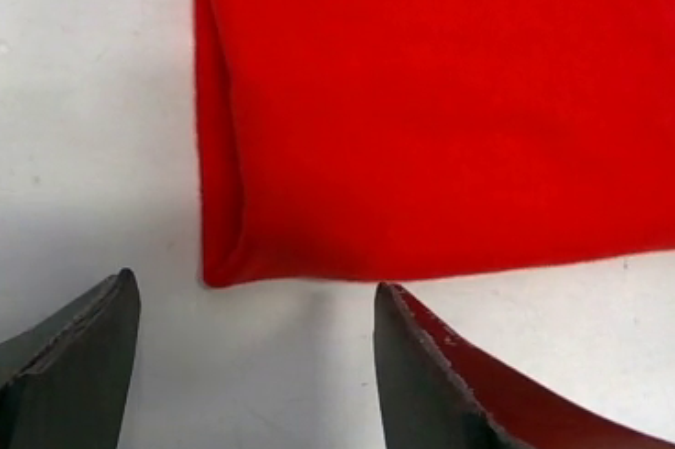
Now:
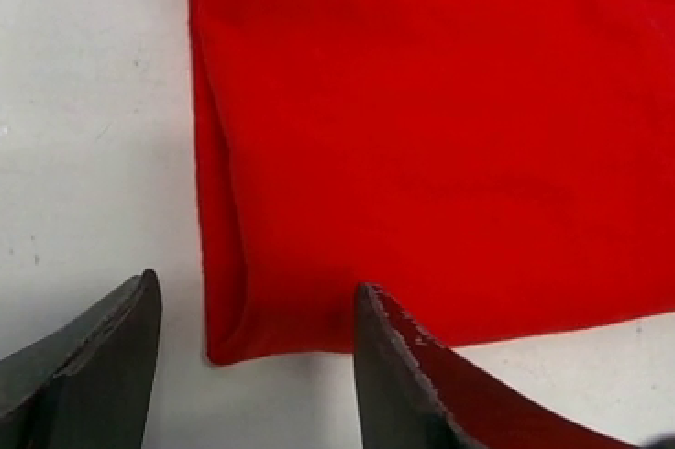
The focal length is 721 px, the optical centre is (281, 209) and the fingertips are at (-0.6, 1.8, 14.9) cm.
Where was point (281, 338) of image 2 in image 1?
[278, 263]
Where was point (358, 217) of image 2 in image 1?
[357, 147]
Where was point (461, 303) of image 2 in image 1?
[454, 234]
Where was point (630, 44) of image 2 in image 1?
out of view
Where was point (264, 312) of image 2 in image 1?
[261, 240]
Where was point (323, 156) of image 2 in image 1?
[323, 86]
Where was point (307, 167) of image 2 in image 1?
[306, 96]
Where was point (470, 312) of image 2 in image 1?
[462, 243]
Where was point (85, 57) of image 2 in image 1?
out of view
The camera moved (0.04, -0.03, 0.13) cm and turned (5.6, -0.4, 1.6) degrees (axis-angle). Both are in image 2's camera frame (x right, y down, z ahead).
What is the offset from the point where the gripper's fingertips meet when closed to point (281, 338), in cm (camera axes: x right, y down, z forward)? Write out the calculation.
In image 1: (278, 263)
Lens distortion: small
Without the rotation = (278, 263) rotated by (-5.6, 0.4, -1.6) degrees = (286, 335)
Parallax in x = 286 - 281 = 5 px, too small to triangulate
Estimated depth ~ 16.3 cm
Right of the camera = (x - centre x) * depth / focal length = (281 - 281) * 16.3 / 721 = 0.0 cm
Down from the camera = (y - centre y) * depth / focal length = (338 - 209) * 16.3 / 721 = 2.9 cm
From the fingertips = (right, down, depth) - fingertips = (0.0, 2.9, 16.3) - (-0.6, 1.8, 14.9) = (0.6, 1.1, 1.4) cm
Between the fingers? maybe
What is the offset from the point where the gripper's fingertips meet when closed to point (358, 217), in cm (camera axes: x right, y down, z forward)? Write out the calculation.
In image 1: (357, 147)
Lens distortion: small
Without the rotation = (357, 147) rotated by (-5.6, 0.4, -1.6) degrees = (361, 215)
Parallax in x = 361 - 358 = 3 px, too small to triangulate
Estimated depth ~ 17.5 cm
Right of the camera = (x - centre x) * depth / focal length = (358 - 281) * 17.5 / 721 = 1.9 cm
Down from the camera = (y - centre y) * depth / focal length = (217 - 209) * 17.5 / 721 = 0.2 cm
From the fingertips = (right, down, depth) - fingertips = (1.9, 0.2, 17.5) - (-0.6, 1.8, 14.9) = (2.5, -1.6, 2.6) cm
Between the fingers? no
